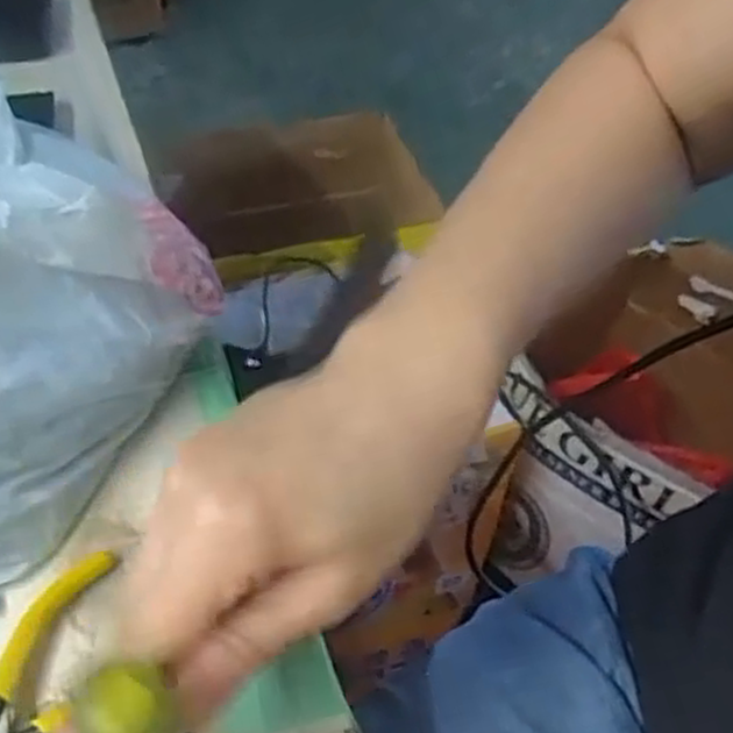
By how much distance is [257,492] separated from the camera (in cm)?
22.3

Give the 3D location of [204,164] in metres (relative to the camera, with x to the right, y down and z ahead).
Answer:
(-0.178, -0.217, 0.972)

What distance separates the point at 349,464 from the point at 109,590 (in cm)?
12.9

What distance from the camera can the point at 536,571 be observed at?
0.874m

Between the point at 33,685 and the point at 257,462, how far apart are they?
12.6 centimetres

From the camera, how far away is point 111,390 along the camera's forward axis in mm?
329

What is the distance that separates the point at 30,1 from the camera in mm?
557

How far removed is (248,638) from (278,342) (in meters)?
0.563

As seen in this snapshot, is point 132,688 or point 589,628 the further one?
point 589,628

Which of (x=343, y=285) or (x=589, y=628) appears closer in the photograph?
(x=589, y=628)

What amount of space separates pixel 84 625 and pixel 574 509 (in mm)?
601

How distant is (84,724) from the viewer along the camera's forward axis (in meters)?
0.200

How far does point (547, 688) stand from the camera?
0.347 m

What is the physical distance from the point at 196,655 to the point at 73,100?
38.5cm

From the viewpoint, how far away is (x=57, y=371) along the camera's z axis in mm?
315

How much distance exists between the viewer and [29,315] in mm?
317

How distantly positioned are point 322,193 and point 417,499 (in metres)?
0.858

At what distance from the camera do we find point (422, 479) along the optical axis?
0.807 ft

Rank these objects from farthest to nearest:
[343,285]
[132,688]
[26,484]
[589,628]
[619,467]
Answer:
[343,285] > [619,467] > [589,628] > [26,484] > [132,688]

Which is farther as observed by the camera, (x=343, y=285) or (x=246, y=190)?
(x=246, y=190)

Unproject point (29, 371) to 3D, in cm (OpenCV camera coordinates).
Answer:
(-11.8, 0.2, 30.7)

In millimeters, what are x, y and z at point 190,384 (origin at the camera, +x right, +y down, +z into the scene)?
(-75, 8, 374)

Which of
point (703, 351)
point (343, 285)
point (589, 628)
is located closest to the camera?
point (589, 628)
